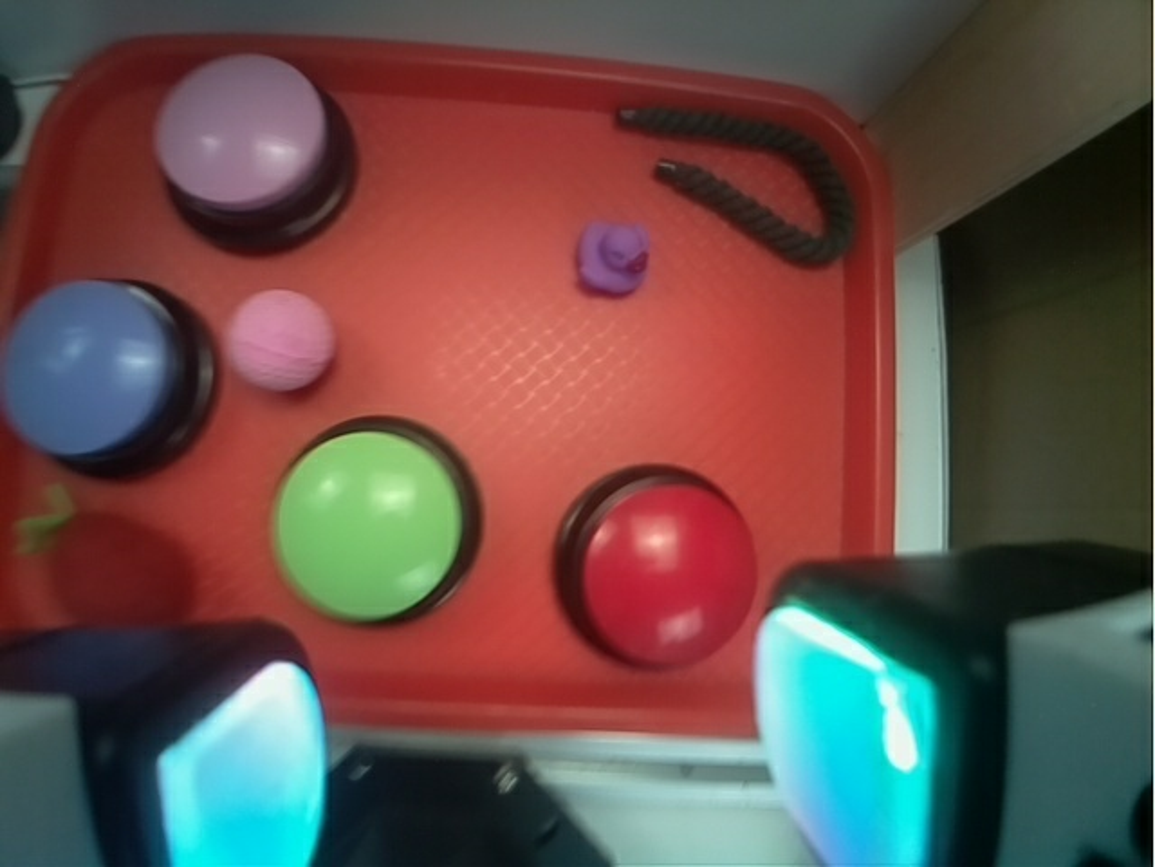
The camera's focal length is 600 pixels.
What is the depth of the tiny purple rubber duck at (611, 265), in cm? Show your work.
Real size ≈ 2.9 cm
Edge pixels: (610, 293), (615, 225)
Apparent size = √((615 - 610)² + (293 - 225)²) = 68 px
Depth = focal length × real size / apparent size = 600 × 2.9 / 68 = 25.6 cm
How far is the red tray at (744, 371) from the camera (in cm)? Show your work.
Real size ≈ 30.1 cm
Edge pixels: (432, 725), (461, 52)
Apparent size = √((461 - 432)² + (725 - 52)²) = 674 px
Depth = focal length × real size / apparent size = 600 × 30.1 / 674 = 26.8 cm
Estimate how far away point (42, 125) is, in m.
0.26
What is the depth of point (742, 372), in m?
0.28
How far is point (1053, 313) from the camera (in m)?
0.25
